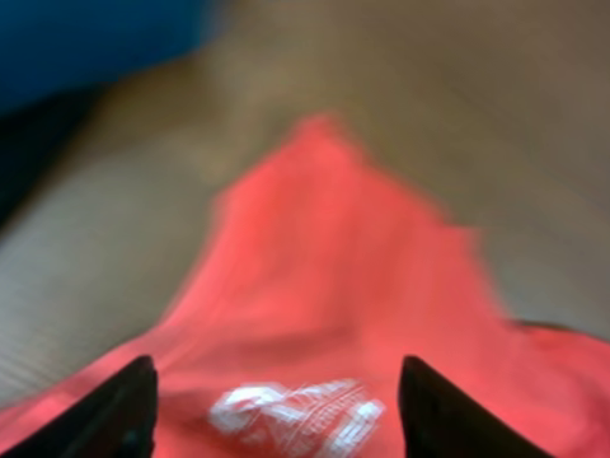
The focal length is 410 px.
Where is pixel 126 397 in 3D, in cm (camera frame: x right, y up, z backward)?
(-3.3, -3.1, -7.4)

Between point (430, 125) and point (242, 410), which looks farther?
point (430, 125)

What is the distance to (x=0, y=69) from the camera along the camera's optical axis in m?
0.131

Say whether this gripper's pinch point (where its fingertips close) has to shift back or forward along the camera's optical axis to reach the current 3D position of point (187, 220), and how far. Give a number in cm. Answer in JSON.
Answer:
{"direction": "forward", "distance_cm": 13.1}

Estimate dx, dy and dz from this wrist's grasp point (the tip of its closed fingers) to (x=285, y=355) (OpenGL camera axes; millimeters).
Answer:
(-6, -41, -148)

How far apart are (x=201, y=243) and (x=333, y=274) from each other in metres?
0.083

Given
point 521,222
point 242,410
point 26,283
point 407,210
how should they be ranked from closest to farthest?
point 26,283 → point 242,410 → point 407,210 → point 521,222

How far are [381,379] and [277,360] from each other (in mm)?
73

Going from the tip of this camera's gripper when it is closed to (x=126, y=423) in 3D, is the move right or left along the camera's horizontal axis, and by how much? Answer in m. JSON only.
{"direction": "left", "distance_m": 0.027}

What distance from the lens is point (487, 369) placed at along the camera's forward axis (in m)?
0.297

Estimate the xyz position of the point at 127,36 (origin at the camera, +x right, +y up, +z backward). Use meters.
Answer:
(-0.065, 0.071, -0.147)

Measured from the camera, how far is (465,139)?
0.292 meters

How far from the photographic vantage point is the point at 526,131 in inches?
12.25

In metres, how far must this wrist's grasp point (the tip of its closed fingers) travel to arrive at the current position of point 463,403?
0.041

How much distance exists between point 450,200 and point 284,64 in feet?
0.468

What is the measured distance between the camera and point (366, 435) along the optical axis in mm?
264

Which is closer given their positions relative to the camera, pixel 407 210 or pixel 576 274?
pixel 407 210

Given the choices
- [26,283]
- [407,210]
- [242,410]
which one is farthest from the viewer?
[407,210]

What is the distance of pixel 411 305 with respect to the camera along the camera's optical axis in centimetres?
27.5

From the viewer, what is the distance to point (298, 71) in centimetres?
24.9

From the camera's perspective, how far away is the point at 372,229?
26.6 centimetres

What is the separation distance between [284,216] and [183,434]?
13.4 cm

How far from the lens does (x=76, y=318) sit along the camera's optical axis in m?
0.206

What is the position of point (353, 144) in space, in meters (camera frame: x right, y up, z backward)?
(0.030, 0.053, -0.262)

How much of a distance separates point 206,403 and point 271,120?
16.6 cm

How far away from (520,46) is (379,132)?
0.138 metres
